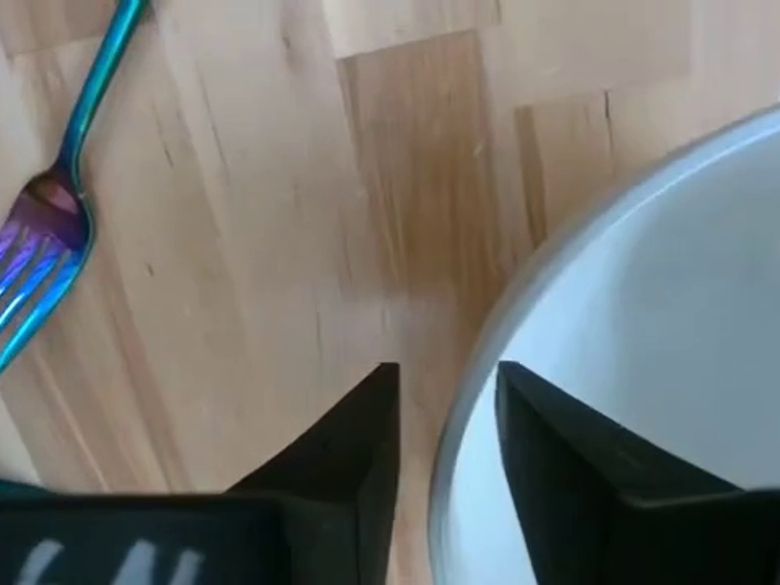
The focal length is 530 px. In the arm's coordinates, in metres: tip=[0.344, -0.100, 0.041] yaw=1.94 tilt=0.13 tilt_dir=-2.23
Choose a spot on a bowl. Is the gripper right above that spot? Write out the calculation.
Bowl: pixel (720, 309)
Spot straight below the gripper: (452, 316)
Gap right in the picture ~ 0.068 m
Gap up in the picture ~ 0.008 m
Picture right, in the arm's axes = (cos(yaw), sin(yaw)) = (cos(1.94), sin(1.94)) = (-0.361, 0.933)
Picture up, in the arm's axes = (-sin(yaw), cos(yaw)) = (-0.933, -0.361)
Move = gap right * picture right + gap up * picture up = 0.068 * (-0.361, 0.933) + 0.008 * (-0.933, -0.361) = (-0.032, 0.061) m
New position = tip + move = (0.344, -0.100) + (-0.032, 0.061) = (0.312, -0.039) m
Distance to move = sqrt((-0.032)**2 + 0.061**2) = 0.069 m
Lined up (within 0.02 m)? 0.069 >= 0.02, so no
